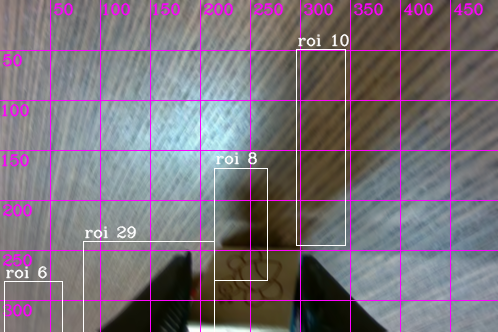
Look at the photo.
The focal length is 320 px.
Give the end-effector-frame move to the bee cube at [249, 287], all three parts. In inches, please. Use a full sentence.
Using the gripper's own axes, the move from the fingertips to the bee cube at [249, 287] is 0.1 inches right, 0.2 inches down and 0.1 inches back.

